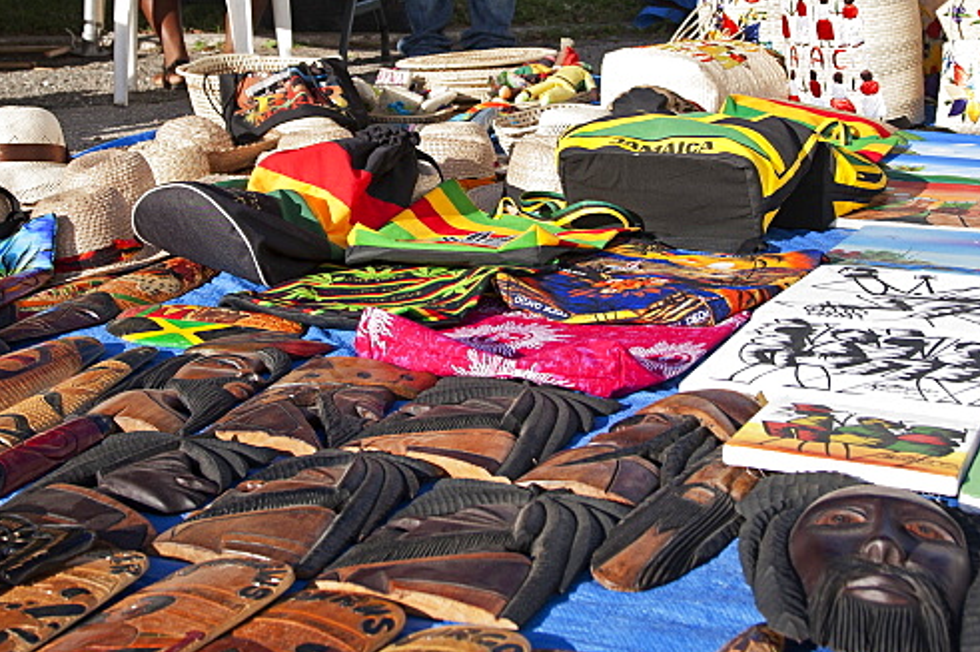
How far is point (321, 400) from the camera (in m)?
2.373
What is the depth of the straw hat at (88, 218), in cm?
335.4
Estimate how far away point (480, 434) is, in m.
2.281
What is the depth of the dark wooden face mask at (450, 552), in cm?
185.7
